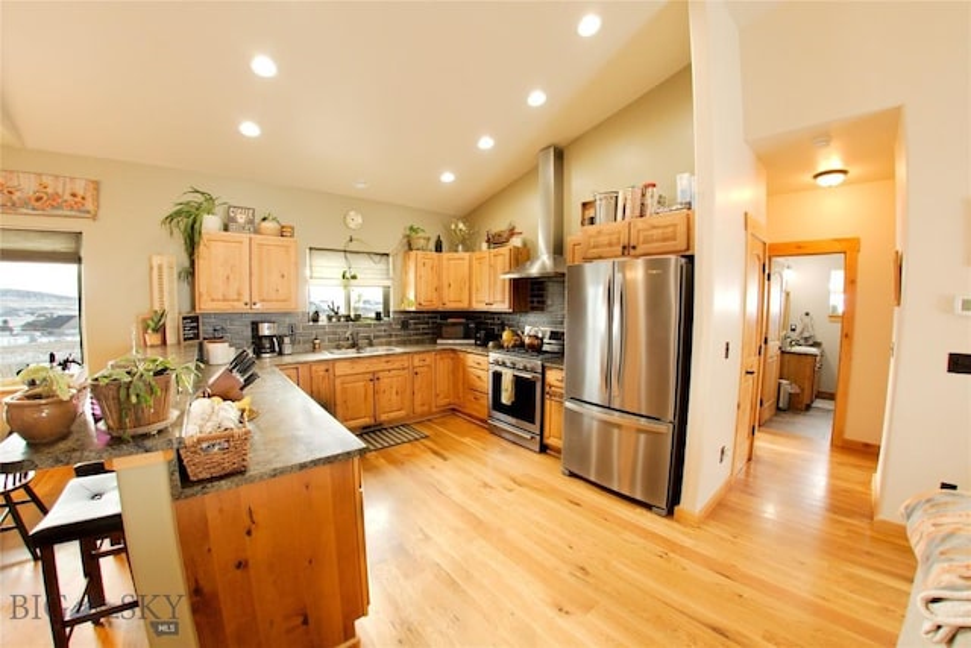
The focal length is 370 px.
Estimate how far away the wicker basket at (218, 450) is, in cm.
131.2
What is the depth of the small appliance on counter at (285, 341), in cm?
410.2
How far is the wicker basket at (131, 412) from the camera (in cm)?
114.6
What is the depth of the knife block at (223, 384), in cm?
190.3
